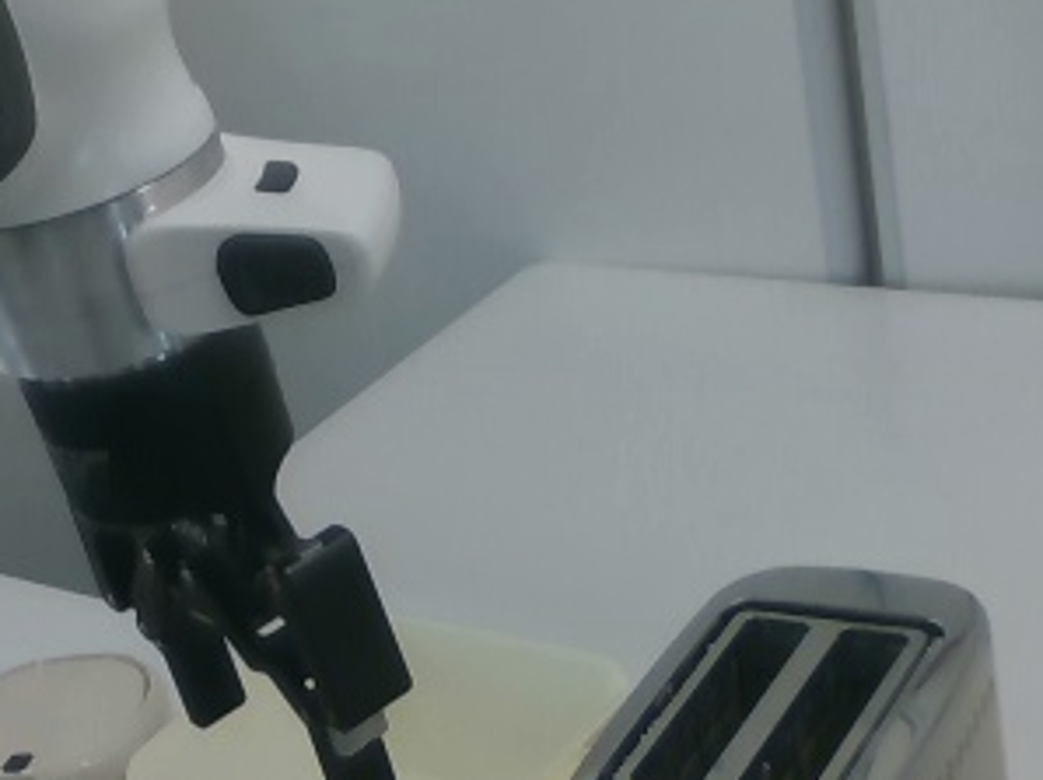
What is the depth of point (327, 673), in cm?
63.8
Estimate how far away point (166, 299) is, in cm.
59.5
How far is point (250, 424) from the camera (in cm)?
63.8
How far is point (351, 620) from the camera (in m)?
0.639
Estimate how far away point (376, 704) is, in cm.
65.1
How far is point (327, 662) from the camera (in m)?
0.637
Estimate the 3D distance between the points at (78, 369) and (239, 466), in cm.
5.9
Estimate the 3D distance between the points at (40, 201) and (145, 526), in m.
0.107
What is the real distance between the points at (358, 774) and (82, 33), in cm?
24.3
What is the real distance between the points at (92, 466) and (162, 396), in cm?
3.4
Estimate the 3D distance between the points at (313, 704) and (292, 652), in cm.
1.8
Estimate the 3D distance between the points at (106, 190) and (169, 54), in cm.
4.4
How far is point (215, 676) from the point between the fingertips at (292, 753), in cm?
4.6
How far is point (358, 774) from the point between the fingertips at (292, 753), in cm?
6.0
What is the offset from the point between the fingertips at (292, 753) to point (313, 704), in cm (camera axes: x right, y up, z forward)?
1.2, 1.8, -7.0
